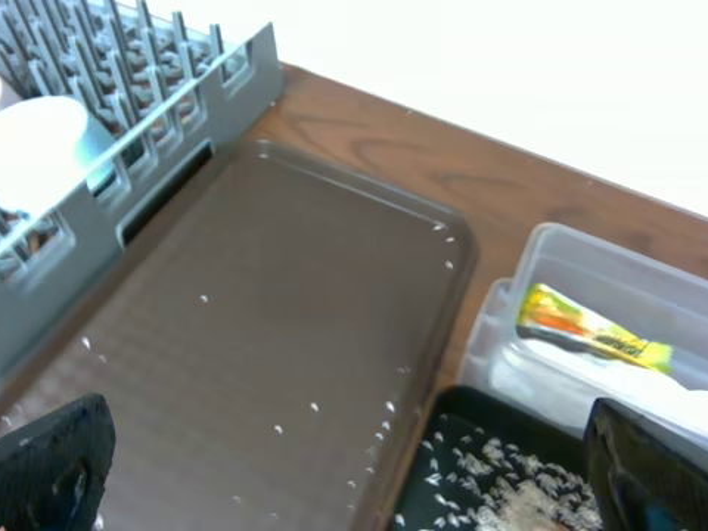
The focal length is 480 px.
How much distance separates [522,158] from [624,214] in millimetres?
130

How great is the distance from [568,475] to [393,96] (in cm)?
46.9

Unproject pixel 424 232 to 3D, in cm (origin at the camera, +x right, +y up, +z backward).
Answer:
(7.3, 3.5, -50.2)

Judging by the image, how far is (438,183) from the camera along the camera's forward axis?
0.548 metres

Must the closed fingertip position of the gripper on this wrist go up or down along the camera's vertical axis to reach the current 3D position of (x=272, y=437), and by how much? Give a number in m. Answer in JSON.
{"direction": "down", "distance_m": 0.099}

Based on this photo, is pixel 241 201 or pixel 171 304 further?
pixel 241 201

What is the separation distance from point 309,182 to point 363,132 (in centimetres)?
11.2

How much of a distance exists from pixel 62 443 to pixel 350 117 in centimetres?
57.2

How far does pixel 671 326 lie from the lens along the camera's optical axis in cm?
39.9

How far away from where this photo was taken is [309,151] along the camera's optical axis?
1.844ft

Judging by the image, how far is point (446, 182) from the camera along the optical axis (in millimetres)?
551

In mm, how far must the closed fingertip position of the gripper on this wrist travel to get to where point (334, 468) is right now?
293

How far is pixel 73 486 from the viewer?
79 mm

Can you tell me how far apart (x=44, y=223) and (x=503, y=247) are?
42.0 cm

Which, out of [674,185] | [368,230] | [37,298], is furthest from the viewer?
[674,185]

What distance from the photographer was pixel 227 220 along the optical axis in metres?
0.489

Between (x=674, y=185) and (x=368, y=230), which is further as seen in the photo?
(x=674, y=185)

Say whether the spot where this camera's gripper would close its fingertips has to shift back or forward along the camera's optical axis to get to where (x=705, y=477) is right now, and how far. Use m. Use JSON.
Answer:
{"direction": "back", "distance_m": 0.026}

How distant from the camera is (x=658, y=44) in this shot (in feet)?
1.477

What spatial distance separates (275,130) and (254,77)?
64 millimetres

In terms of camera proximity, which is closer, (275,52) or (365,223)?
(365,223)

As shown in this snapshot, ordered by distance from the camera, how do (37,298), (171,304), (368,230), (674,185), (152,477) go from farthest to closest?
(674,185) > (368,230) > (171,304) > (37,298) > (152,477)

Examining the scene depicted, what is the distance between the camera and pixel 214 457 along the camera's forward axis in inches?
14.10

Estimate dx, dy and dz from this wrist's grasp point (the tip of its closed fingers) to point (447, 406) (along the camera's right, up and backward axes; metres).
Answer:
(0.078, -0.079, -0.292)

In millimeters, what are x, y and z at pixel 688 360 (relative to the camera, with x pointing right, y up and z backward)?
(284, -81, -411)

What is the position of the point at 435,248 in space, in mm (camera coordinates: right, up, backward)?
(83, 17, -490)

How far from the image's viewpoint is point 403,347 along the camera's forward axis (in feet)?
1.394
